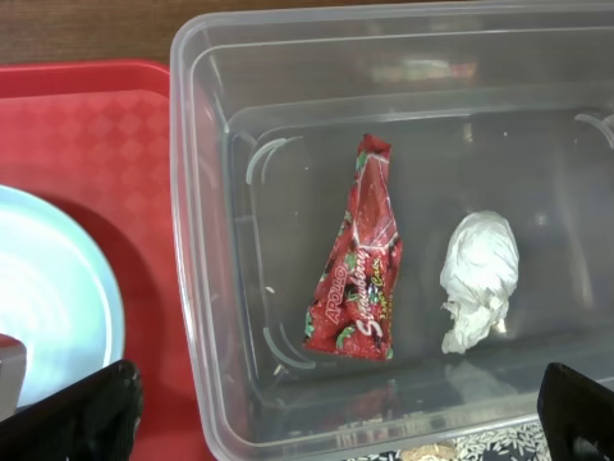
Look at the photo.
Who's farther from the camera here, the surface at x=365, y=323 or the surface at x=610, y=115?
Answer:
surface at x=610, y=115
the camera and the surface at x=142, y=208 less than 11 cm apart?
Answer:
nope
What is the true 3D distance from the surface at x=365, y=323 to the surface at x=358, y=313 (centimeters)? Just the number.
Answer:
0.7
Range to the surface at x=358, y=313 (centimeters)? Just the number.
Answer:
24.8
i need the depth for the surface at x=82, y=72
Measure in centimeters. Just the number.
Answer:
26.4
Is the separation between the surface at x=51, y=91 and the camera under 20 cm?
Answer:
nope
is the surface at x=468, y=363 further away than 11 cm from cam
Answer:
yep
